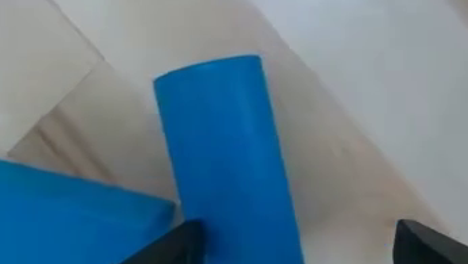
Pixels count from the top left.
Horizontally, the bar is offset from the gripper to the left.
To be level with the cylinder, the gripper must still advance 0.2 inches.
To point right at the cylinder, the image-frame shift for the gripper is up.
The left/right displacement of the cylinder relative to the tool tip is 0.7 inches to the left.
